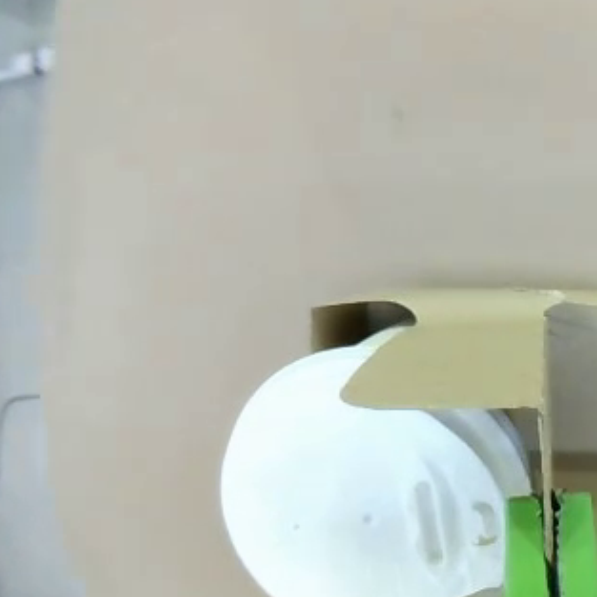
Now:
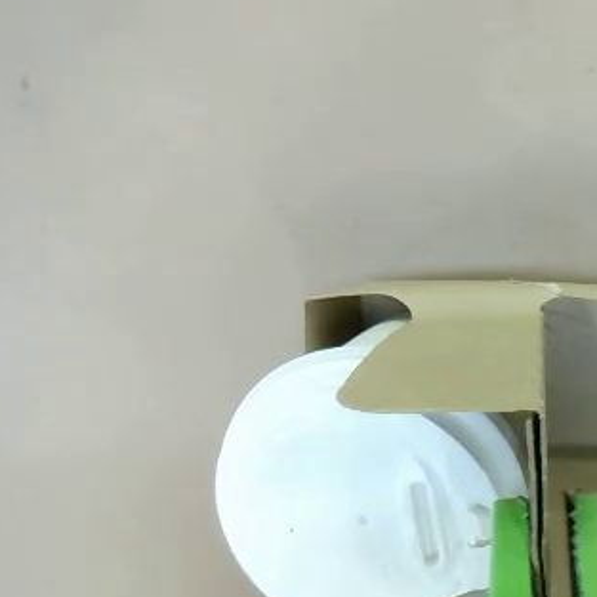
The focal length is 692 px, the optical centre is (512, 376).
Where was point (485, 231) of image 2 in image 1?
out of view
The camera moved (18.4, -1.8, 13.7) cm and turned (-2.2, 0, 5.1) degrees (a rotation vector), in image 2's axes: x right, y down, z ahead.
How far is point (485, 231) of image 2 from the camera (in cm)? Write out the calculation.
In image 1: out of view, so can't triangulate
Depth by eye: about 33.1 cm
